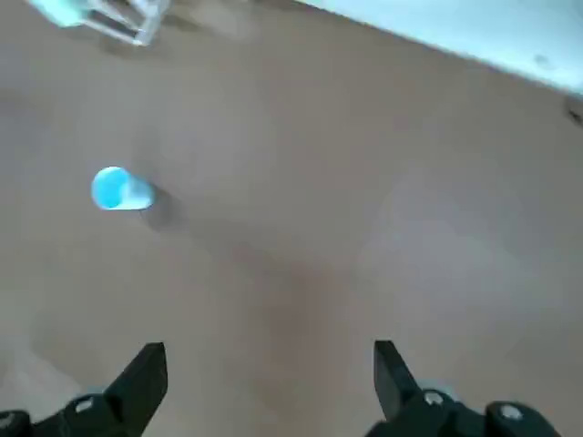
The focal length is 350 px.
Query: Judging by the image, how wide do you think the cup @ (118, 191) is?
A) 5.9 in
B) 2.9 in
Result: B) 2.9 in
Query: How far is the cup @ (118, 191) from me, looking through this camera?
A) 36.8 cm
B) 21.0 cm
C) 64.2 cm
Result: C) 64.2 cm
